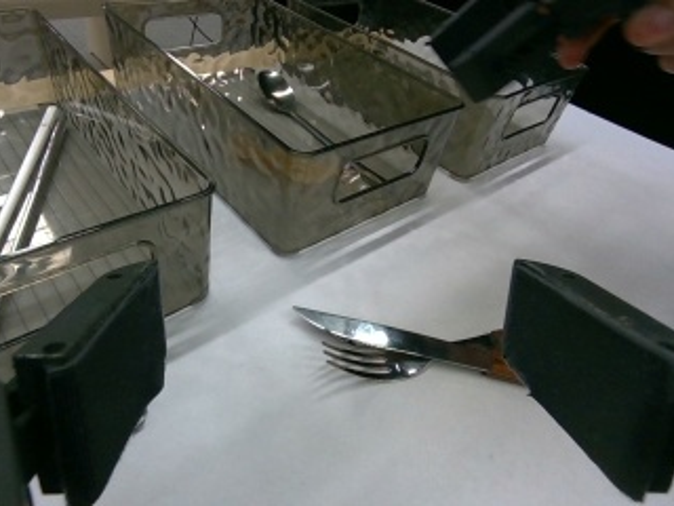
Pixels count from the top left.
Between the surface at (595, 355) and the surface at (523, 216), the one that comes first in depth is the surface at (595, 355).
The surface at (41, 98) and the spoon at pixel (279, 89) are 204 millimeters apart.
The Euclidean distance from the surface at (595, 355) to the surface at (523, 216) measures 320 millimeters.
Looking through the camera, the spoon at pixel (279, 89) is about 428 millimeters away.
Out of the surface at (531, 346) and the surface at (453, 372), the one further from the camera is the surface at (453, 372).
The camera depth at the surface at (51, 197) is 286 millimeters.
